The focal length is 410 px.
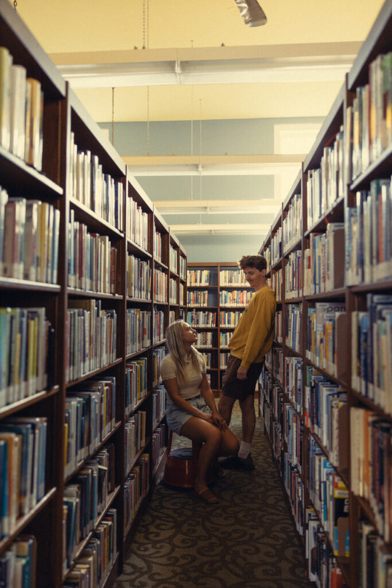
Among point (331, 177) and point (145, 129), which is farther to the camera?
point (145, 129)

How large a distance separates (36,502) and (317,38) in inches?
192

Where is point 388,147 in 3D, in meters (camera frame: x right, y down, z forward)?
(0.48, -0.36, 1.01)

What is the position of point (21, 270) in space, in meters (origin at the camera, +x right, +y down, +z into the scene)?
(-0.48, -0.06, 1.12)

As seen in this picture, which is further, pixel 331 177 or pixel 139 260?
pixel 139 260

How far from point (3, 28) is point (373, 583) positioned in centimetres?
179

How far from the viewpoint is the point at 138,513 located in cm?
253

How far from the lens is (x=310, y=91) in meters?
5.45

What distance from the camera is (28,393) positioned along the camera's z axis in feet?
3.76

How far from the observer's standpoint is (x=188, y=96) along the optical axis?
5664 millimetres

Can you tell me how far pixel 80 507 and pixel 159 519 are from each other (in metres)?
1.25

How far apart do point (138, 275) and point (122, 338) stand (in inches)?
22.4

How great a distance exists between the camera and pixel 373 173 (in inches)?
46.7

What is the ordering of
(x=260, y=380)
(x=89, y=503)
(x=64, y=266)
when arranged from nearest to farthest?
(x=64, y=266) → (x=89, y=503) → (x=260, y=380)

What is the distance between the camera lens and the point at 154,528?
2.50 m

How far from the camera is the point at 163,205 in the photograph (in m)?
4.67

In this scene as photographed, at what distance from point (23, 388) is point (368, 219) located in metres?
1.08

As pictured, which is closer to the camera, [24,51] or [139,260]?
[24,51]

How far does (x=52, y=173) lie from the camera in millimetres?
1336

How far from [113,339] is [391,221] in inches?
57.2

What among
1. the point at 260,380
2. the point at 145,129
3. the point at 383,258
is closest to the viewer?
the point at 383,258

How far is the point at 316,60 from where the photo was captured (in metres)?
2.21

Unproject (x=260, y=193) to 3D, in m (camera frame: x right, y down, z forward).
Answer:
(1.04, -1.62, 6.57)
